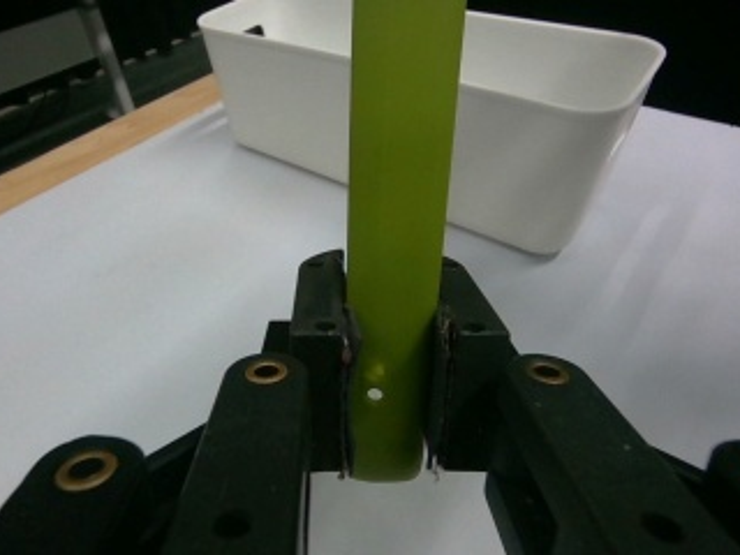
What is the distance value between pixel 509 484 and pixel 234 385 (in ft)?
0.14

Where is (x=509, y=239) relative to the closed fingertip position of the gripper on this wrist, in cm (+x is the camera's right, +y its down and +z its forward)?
(7.9, -3.0, 18.2)

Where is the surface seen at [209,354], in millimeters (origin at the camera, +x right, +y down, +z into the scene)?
(-83, 40, 251)

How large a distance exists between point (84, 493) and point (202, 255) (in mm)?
266

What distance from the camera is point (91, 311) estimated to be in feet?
0.90

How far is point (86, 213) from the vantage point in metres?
0.34

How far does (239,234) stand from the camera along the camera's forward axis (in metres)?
0.32

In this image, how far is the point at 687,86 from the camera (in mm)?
618

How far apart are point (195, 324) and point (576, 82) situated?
26.7 centimetres

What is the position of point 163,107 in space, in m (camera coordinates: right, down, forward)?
(-0.211, -0.173, 0.493)

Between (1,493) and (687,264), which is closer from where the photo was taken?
(1,493)

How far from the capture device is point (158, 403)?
231 mm

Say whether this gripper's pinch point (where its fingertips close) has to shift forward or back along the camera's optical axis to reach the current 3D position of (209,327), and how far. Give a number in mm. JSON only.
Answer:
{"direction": "forward", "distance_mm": 151}

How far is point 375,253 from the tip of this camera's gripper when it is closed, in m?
0.03

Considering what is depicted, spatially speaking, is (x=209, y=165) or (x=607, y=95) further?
(x=209, y=165)

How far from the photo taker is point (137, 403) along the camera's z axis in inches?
9.10

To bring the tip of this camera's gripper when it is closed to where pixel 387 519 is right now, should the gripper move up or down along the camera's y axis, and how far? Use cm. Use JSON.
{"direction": "down", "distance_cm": 8.7}

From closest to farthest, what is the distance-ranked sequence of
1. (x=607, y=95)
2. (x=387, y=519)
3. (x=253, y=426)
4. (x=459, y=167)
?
1. (x=253, y=426)
2. (x=387, y=519)
3. (x=459, y=167)
4. (x=607, y=95)

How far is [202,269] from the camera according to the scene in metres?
0.30

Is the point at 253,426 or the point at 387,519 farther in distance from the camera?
the point at 387,519

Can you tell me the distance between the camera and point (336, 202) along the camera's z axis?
34.0cm

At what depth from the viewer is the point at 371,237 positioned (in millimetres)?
83

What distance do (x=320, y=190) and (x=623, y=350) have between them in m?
0.21

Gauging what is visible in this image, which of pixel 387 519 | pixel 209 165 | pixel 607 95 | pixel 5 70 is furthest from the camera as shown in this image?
pixel 5 70

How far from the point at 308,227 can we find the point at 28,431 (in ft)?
0.61

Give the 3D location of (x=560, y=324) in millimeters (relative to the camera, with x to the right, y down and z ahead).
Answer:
(97, 24, 265)

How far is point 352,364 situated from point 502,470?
0.03 meters
